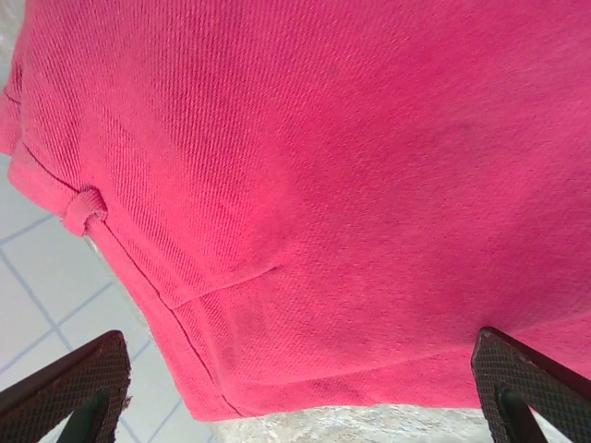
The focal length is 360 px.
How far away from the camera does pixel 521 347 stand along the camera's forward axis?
0.078 m

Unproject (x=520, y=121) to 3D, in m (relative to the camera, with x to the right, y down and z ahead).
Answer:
(0.052, -0.024, 0.083)

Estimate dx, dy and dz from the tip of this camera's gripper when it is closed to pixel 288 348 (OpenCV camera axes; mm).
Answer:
(-4, 12, 36)

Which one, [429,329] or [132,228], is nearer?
[429,329]

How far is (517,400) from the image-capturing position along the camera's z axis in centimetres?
8.0

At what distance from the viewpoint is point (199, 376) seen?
0.189 metres

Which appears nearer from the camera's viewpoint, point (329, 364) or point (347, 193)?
point (347, 193)

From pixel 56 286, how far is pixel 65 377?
0.233 meters

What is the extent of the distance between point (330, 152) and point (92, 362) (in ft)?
0.259

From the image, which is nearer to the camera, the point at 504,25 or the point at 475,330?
the point at 504,25

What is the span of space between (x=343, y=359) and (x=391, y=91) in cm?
8.6

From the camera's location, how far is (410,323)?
109 mm

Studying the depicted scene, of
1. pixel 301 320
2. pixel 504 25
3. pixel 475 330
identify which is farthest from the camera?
pixel 301 320

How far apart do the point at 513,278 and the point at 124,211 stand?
0.144 metres

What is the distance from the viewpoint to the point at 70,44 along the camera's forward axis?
123 mm

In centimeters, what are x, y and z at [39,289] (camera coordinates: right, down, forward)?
(-18.1, 4.6, 25.4)

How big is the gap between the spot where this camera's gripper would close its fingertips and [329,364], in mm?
36

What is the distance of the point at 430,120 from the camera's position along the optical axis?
3.52 inches

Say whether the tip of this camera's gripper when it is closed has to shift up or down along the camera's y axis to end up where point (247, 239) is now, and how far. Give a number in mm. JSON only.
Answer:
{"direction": "up", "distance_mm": 28}

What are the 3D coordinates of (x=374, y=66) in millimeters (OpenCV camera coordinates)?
(20, -39, 89)

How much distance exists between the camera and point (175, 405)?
34.0cm

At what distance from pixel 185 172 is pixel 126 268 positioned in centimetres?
7.7

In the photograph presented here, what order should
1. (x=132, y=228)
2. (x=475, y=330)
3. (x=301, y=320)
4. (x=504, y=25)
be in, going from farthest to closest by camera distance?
1. (x=132, y=228)
2. (x=301, y=320)
3. (x=475, y=330)
4. (x=504, y=25)

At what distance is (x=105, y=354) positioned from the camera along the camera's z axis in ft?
0.281

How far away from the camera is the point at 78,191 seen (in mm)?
163

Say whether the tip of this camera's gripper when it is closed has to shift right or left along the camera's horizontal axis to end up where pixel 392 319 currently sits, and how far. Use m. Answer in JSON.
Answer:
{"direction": "right", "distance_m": 0.029}
